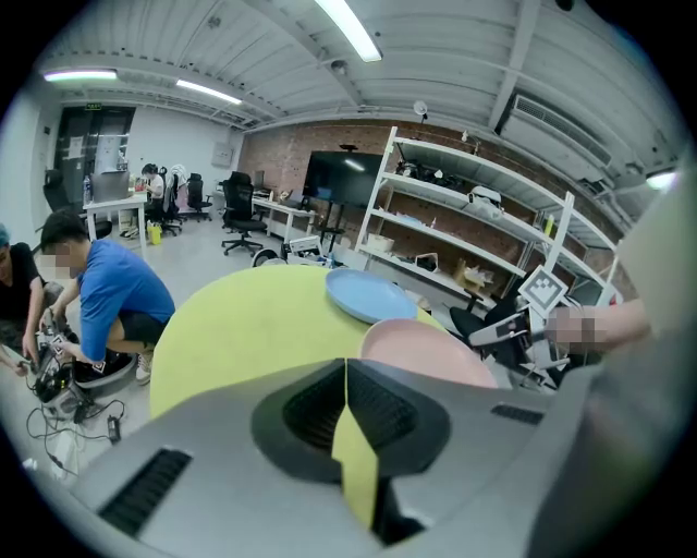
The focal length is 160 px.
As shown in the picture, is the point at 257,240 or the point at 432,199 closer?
the point at 432,199

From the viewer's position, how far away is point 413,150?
150.6cm

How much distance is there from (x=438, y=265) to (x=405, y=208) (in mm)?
888

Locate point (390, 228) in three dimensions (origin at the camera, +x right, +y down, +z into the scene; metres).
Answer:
(0.639, -0.719, 2.241)

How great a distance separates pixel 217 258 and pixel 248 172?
3.136 meters

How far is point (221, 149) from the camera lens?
314.3 cm

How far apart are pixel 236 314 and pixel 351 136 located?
10.120 ft

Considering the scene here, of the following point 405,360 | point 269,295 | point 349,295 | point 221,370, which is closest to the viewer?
point 221,370

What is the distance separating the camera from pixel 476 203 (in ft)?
3.866

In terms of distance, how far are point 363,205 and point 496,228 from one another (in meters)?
1.733

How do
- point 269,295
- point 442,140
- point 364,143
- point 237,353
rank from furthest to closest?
1. point 364,143
2. point 442,140
3. point 269,295
4. point 237,353

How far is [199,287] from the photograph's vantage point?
126.0cm

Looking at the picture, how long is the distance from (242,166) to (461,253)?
5479mm

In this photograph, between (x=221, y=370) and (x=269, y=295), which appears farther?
(x=269, y=295)

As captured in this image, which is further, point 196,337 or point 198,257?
point 198,257

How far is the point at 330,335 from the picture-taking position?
28.0 centimetres

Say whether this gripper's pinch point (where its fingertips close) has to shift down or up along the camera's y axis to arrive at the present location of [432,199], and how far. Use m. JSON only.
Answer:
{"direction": "up", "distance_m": 1.041}

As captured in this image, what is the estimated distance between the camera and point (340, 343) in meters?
0.267

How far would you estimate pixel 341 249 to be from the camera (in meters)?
2.713

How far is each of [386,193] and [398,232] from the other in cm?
58.6

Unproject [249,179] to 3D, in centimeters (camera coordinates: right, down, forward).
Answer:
(-146.6, -152.8, 208.8)

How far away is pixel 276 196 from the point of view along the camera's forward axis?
10.411ft

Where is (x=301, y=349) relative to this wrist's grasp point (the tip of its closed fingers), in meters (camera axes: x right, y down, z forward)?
(-0.075, 0.054, 0.123)

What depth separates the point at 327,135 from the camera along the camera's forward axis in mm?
2367

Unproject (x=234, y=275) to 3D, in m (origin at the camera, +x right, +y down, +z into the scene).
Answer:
(-0.262, -0.008, 0.346)

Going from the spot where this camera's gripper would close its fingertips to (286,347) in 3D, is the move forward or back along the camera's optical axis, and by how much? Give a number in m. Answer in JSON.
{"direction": "forward", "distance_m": 0.117}

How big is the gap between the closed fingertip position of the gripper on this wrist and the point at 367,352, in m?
0.136
